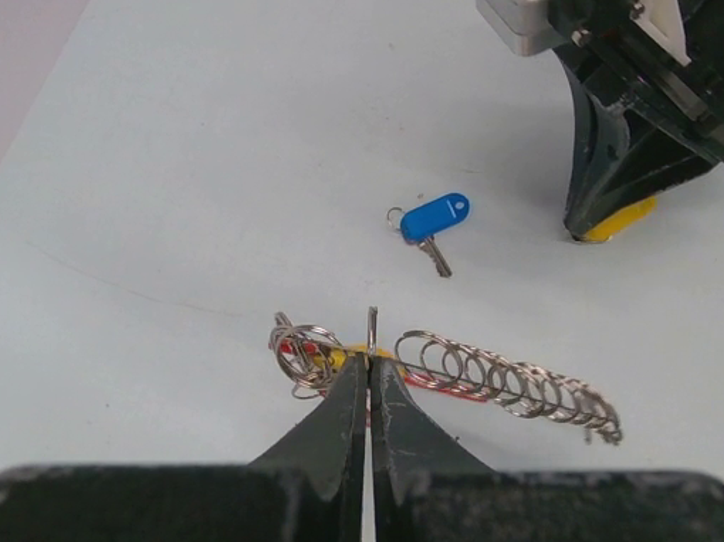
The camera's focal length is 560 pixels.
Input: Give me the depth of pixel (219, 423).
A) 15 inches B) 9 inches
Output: A) 15 inches
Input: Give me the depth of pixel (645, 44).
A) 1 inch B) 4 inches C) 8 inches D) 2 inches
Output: C) 8 inches
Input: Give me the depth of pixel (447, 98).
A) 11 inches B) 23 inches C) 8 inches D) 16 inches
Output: D) 16 inches
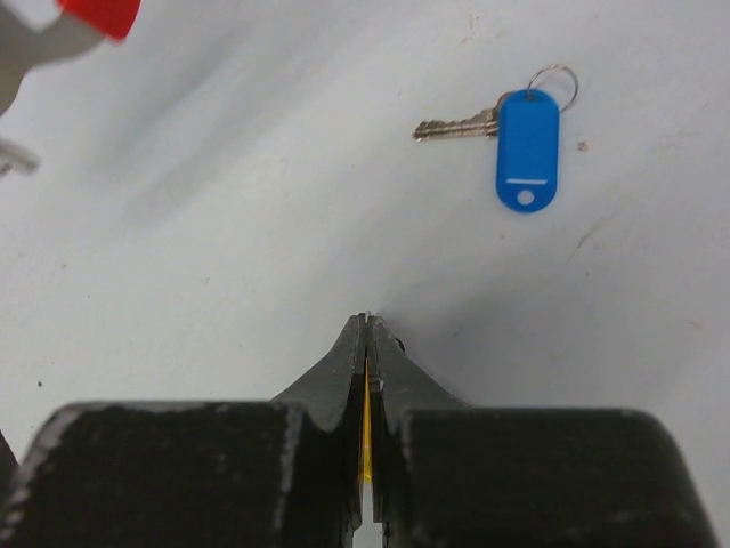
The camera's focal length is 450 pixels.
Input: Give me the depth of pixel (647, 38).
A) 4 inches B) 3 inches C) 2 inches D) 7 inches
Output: D) 7 inches
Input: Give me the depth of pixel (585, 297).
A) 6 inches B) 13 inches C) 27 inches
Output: A) 6 inches
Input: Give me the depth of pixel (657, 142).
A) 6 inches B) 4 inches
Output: A) 6 inches
